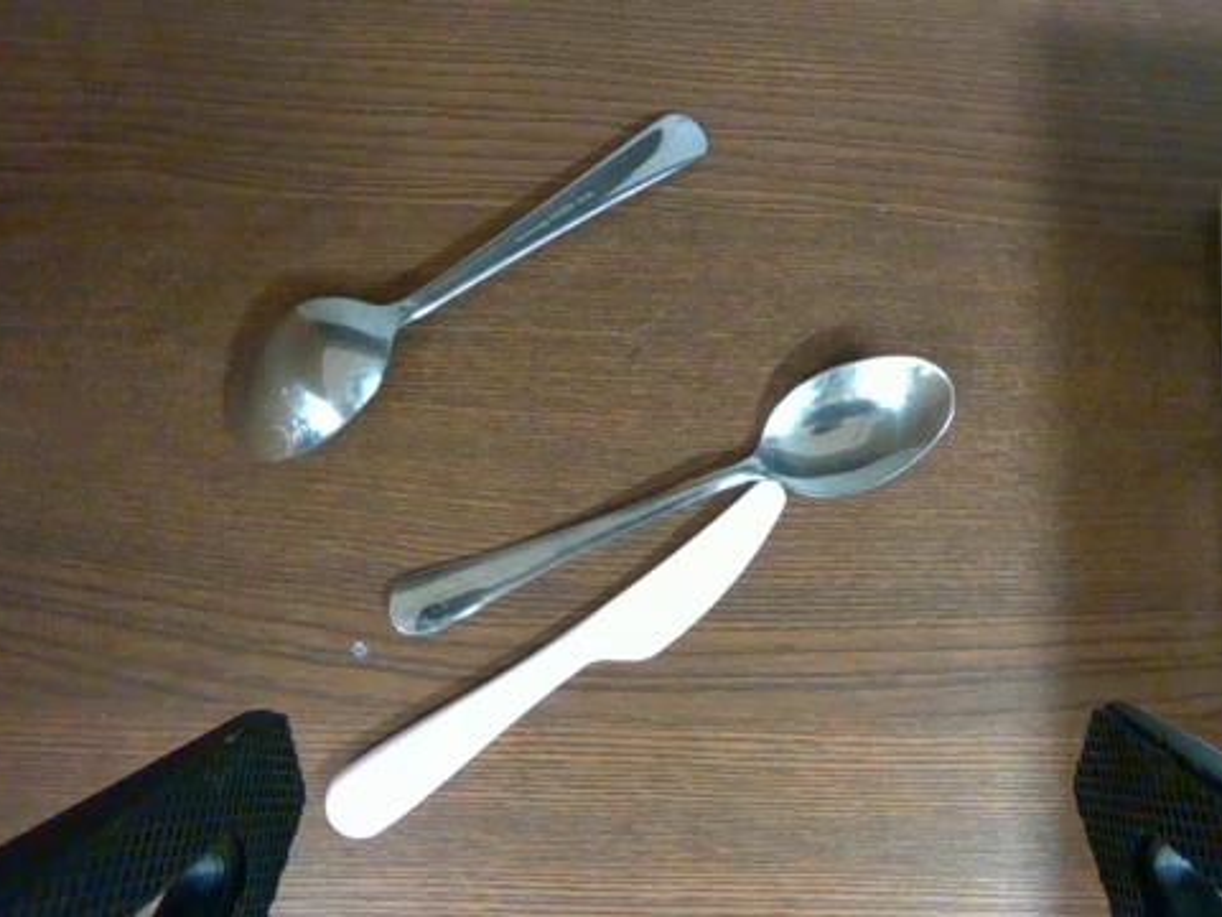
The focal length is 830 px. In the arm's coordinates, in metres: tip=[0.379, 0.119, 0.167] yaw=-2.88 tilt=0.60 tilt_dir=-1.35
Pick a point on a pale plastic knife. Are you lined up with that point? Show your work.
Pale plastic knife: at (627, 632)
Spot straight below the gripper: (676, 639)
Offset right in the image ≈ -0.016 m
Offset up in the image ≈ 0.002 m
Image right, in the arm's axes = (cos(yaw), sin(yaw)) = (cos(-2.88), sin(-2.88)) = (-0.966, -0.259)
Image up, in the arm's axes = (-sin(yaw), cos(yaw)) = (0.259, -0.966)
Move = offset right * image right + offset up * image up = -0.016 * (-0.966, -0.259) + 0.002 * (0.259, -0.966) = (0.016, 0.002) m
New position = tip + move = (0.379, 0.119) + (0.016, 0.002) = (0.395, 0.121) m
Length of the move = sqrt(0.016^2 + 0.002^2) = 0.016 m
Lined up (within 0.02 m)? 0.016 < 0.02, so yes
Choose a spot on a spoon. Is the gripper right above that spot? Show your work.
Spoon: at (864, 416)
Spot straight below the gripper: (676, 639)
Offset right in the image ≈ 0.062 m
Offset up in the image ≈ 0.074 m
Image right, in the arm's axes = (cos(yaw), sin(yaw)) = (cos(-2.88), sin(-2.88)) = (-0.966, -0.259)
Image up, in the arm's axes = (-sin(yaw), cos(yaw)) = (0.259, -0.966)
Move = offset right * image right + offset up * image up = 0.062 * (-0.966, -0.259) + 0.074 * (0.259, -0.966) = (-0.041, -0.088) m
New position = tip + move = (0.379, 0.119) + (-0.041, -0.088) = (0.338, 0.031) m
Length of the move = sqrt((-0.041)^2 + (-0.088)^2) = 0.097 m
Lined up (within 0.02 m)? 0.097 >= 0.02, so no
